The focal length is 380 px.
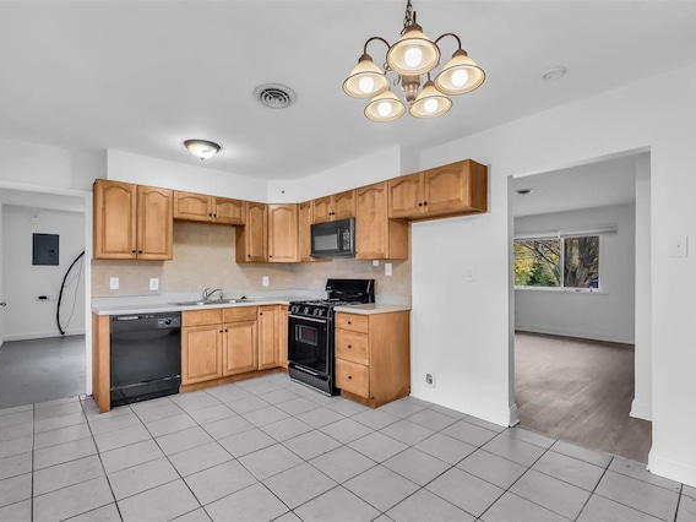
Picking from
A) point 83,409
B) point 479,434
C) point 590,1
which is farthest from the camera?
point 83,409

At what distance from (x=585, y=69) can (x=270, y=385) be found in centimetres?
381

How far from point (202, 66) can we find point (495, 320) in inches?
108

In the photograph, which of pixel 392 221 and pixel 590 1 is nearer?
pixel 590 1

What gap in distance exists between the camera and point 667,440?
2.22 m

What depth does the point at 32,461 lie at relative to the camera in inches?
96.0

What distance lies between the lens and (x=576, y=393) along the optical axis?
3.71 meters

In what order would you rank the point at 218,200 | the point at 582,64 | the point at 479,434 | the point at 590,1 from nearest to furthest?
1. the point at 590,1
2. the point at 582,64
3. the point at 479,434
4. the point at 218,200

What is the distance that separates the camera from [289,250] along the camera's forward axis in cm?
470

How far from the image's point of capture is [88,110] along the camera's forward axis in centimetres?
281

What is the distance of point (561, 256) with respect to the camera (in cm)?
729

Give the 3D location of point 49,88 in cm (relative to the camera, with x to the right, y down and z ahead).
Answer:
(-195, -112, 248)

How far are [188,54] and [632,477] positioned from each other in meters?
3.54

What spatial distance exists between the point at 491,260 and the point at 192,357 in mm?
3013

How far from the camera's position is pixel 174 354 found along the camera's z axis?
372 centimetres

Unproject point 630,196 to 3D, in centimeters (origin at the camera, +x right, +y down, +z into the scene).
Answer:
(436, -99, 571)

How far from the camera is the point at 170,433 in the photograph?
2863mm

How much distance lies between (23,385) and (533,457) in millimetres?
4856

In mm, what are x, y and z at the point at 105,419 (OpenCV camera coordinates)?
(-1997, 1310, 3134)

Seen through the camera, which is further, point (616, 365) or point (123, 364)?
point (616, 365)

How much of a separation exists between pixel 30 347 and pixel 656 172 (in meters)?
7.83

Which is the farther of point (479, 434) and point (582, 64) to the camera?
point (479, 434)

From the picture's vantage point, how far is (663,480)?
85.2 inches
